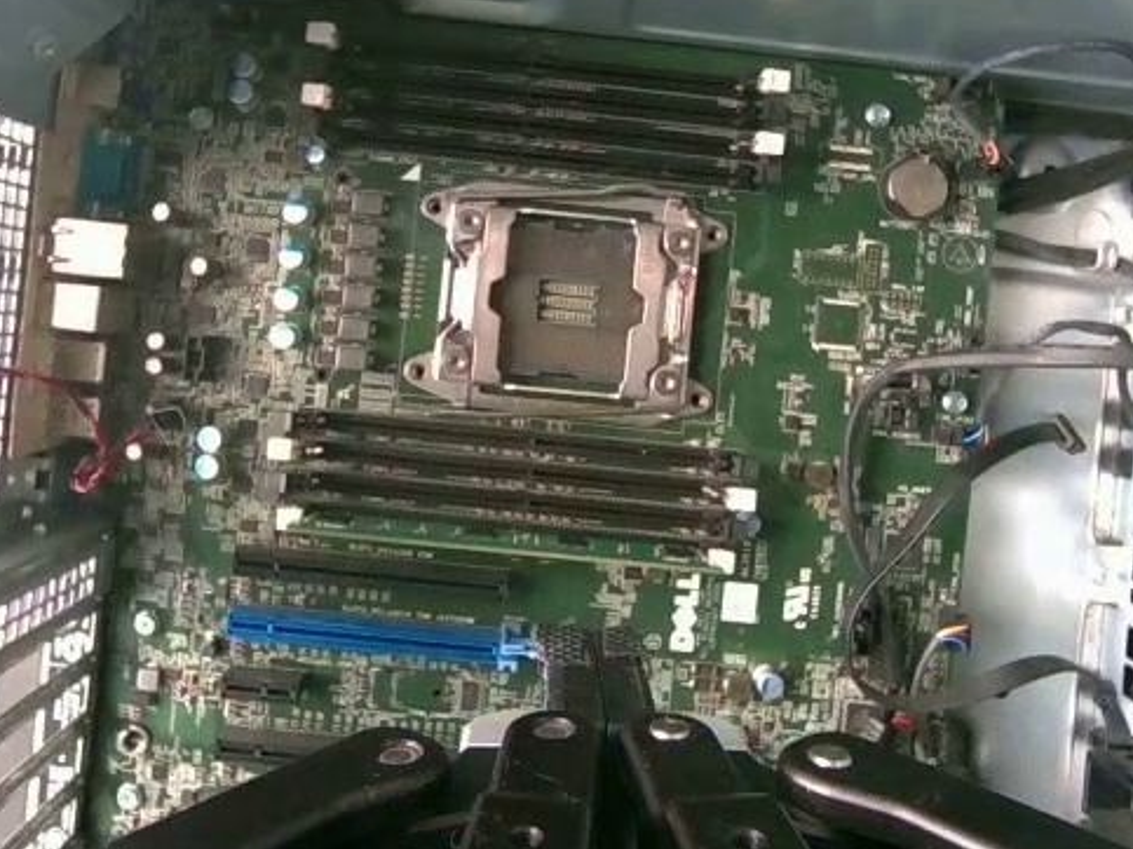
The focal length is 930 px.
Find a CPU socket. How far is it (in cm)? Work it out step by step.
Pixel: (566, 294)
Opposite edges: (443, 292), (693, 311)
Span in pixels = sqrt((693 - 443)**2 + (311 - 292)**2) = 251 px
Physical span ~ 8.4 cm
Depth = focal length * physical span / span in pixels = 930 * 8.4 / 251 = 31.1 cm
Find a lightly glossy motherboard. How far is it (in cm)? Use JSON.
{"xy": [514, 315], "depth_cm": 31.1}
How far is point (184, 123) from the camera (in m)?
0.314
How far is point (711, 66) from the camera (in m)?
0.314
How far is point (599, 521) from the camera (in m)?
0.310
